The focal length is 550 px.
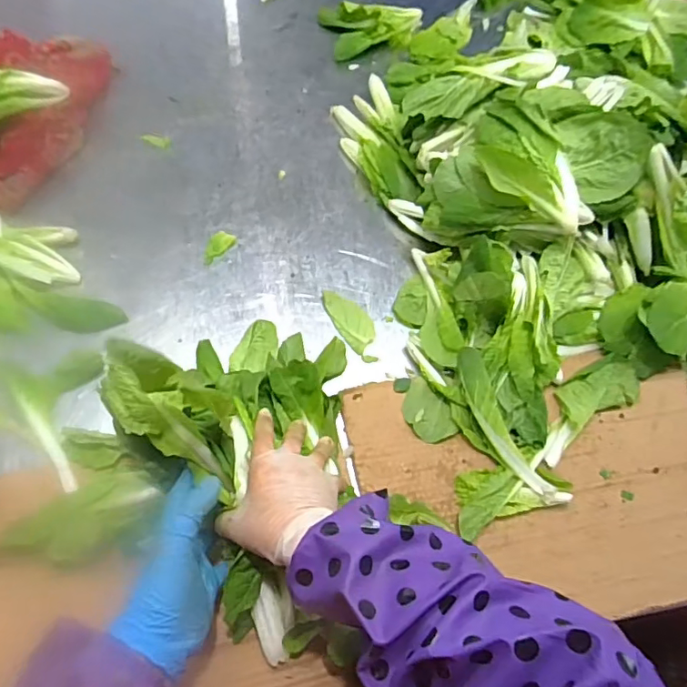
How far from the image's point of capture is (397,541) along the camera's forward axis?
360 millimetres

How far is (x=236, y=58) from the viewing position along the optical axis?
0.841 m

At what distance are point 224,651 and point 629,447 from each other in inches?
18.47

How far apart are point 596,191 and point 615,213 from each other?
34 millimetres

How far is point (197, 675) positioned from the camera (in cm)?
43.8

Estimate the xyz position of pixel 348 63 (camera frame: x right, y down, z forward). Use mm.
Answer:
(9, -411, 851)

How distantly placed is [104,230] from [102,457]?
28.9cm

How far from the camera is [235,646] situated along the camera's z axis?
0.457 meters

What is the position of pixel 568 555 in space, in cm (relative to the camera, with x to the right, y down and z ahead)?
(22.4, 21.3, 52.1)

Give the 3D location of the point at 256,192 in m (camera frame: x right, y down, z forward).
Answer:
(-0.112, -0.192, 0.734)

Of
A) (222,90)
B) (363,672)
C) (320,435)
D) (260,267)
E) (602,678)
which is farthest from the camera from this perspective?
(222,90)

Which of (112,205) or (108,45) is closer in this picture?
(112,205)

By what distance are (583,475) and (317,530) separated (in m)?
0.352

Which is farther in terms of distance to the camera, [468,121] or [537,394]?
[468,121]

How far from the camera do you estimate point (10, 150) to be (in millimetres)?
682

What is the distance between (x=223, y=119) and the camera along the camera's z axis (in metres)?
0.784

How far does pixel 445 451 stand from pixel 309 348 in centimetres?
19.1

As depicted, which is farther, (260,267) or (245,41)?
(245,41)

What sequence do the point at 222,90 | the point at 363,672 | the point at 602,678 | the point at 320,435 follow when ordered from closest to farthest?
the point at 602,678 → the point at 363,672 → the point at 320,435 → the point at 222,90

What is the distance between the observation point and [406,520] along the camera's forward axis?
485 millimetres

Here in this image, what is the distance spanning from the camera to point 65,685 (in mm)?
315

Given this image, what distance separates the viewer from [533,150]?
618 millimetres

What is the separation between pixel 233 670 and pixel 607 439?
0.449 meters
